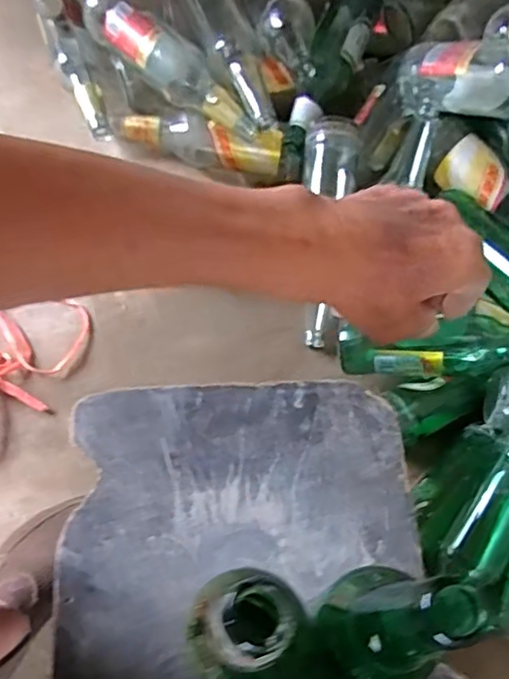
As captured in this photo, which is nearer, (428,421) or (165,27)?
(428,421)

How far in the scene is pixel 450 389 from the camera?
690mm

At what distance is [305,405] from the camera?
20.66 inches

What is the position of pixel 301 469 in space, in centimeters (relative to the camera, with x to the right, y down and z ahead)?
(4.0, 11.9, 49.0)

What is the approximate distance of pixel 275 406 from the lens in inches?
20.44

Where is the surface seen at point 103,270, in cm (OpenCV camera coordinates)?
(-6.4, -2.4, 25.8)

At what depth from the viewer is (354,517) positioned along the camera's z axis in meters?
0.47

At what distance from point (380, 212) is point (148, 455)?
27.7cm

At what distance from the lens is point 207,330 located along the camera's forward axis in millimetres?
764

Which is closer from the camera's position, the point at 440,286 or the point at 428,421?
the point at 440,286

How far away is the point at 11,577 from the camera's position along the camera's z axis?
1.834ft

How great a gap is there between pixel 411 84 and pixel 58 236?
686mm

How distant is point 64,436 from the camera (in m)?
0.71

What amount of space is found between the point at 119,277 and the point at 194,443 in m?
0.26

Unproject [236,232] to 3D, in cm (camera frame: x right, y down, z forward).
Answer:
(-0.8, -4.3, 28.1)

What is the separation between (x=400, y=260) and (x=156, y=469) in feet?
0.89

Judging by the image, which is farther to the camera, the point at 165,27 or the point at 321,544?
the point at 165,27

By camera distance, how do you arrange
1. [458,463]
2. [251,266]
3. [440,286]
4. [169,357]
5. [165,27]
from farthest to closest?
[165,27] > [169,357] > [458,463] > [440,286] > [251,266]

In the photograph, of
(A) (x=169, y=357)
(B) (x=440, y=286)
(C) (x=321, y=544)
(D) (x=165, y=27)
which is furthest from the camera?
(D) (x=165, y=27)

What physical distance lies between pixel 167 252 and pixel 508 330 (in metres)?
0.50

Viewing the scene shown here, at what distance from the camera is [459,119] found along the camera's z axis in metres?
0.77

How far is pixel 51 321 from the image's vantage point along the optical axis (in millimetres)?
774

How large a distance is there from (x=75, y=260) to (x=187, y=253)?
5.0cm
